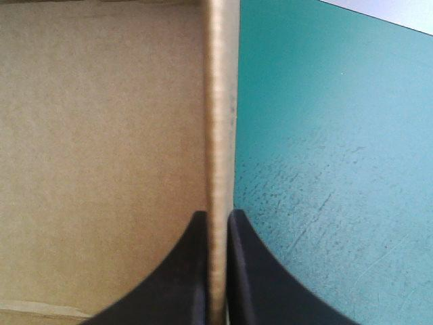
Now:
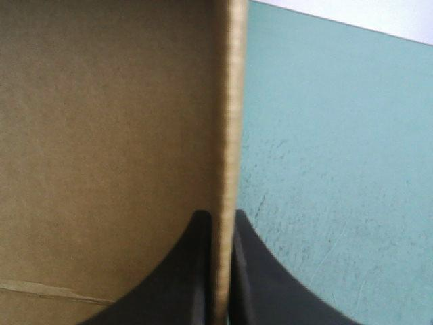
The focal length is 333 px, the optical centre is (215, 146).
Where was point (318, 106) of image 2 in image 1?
[401, 121]
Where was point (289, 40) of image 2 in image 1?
[384, 55]
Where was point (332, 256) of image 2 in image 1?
[385, 261]
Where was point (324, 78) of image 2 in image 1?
[414, 95]
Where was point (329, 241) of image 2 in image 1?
[385, 247]
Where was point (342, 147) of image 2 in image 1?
[418, 163]
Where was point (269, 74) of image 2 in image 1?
[357, 85]
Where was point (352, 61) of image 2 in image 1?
out of view
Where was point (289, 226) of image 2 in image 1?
[348, 225]
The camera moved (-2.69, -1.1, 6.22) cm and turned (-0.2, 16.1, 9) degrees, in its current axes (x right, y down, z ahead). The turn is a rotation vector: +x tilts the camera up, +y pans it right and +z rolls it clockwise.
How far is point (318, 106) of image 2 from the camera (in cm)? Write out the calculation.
Match in image 1: (401, 121)
Lens distortion: small
With the camera's turn undone = (401, 121) rotated by (0.2, -16.1, -9) degrees = (287, 103)
Parallax in x = 287 − 318 = -31 px
Pixels from centre = 287 − 215 = 72 px
Depth = (focal length × move right − pixels from centre × move ahead) / parallax = (333 × (-2.69) − 72 × 6.22) / (-31) = (-895.77 − 447.84) / (-31) = -1343.61 / (-31) = 43.3 cm
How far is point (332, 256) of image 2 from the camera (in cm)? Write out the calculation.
Match in image 1: (385, 261)
Lens distortion: small
With the camera's turn undone = (385, 261) rotated by (0.2, -16.1, -9) degrees = (293, 230)
Parallax in x = 293 − 332 = -39 px
Pixels from centre = 293 − 215 = 78 px
Depth = (focal length × move right − pixels from centre × move ahead) / parallax = (333 × (-2.69) − 78 × 6.22) / (-39) = (-895.77 − 485.16) / (-39) = -1380.93 / (-39) = 35.4 cm
